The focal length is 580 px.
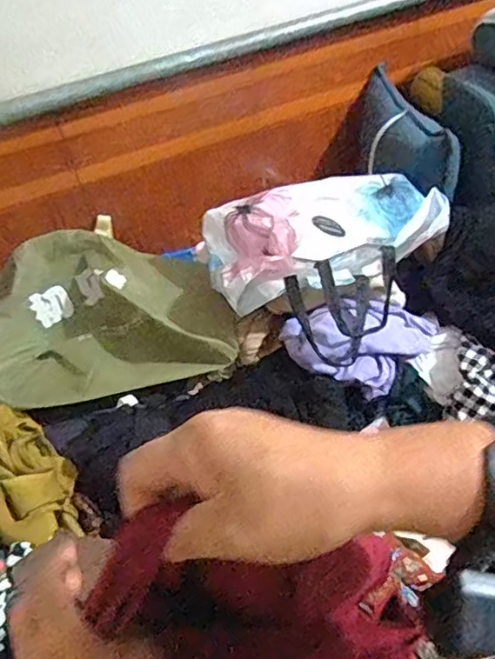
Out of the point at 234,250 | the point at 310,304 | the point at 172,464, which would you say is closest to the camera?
the point at 172,464

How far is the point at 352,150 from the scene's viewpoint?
1378 millimetres

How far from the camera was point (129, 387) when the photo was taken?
102.7cm

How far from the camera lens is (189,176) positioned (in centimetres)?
133.1

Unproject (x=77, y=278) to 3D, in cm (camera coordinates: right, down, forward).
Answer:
(-34.5, -10.2, 122.5)

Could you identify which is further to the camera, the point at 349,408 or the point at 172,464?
the point at 349,408

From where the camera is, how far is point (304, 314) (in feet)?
3.207

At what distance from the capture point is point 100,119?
1182 mm

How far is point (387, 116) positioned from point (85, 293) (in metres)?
0.726

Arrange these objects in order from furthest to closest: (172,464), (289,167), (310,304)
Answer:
1. (289,167)
2. (310,304)
3. (172,464)

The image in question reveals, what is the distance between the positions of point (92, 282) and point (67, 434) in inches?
13.54

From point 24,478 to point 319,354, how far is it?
0.500 meters

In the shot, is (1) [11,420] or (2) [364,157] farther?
(2) [364,157]

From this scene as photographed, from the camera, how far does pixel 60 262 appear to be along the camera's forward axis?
121.9 centimetres

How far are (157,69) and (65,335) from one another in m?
0.529

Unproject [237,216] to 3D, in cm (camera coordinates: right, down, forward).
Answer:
(-1.6, -20.7, 109.6)

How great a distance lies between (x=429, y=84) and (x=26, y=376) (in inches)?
39.64

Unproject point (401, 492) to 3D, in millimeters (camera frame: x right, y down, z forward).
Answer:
(62, 66, 229)

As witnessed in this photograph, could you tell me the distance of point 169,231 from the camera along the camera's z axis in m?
1.351

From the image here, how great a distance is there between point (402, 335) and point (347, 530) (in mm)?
790

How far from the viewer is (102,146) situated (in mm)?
1208

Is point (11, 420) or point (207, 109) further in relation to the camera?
point (207, 109)

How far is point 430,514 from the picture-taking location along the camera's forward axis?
22.7cm
